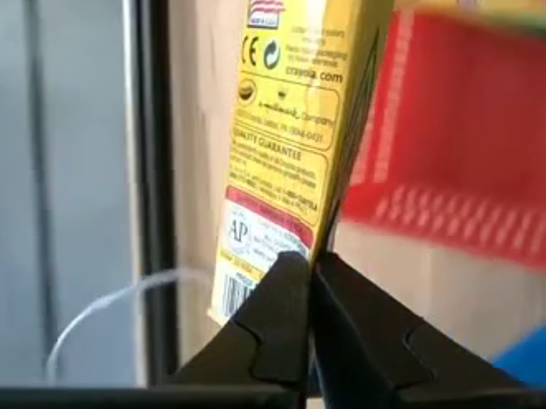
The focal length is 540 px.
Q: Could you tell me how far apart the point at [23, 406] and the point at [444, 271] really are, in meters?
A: 0.284 m
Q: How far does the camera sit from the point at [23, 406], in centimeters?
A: 3.5 cm
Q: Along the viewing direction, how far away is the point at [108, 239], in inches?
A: 67.2 in
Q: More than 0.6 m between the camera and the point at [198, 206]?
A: no
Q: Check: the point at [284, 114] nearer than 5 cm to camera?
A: no
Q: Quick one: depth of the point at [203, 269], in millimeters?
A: 384 mm
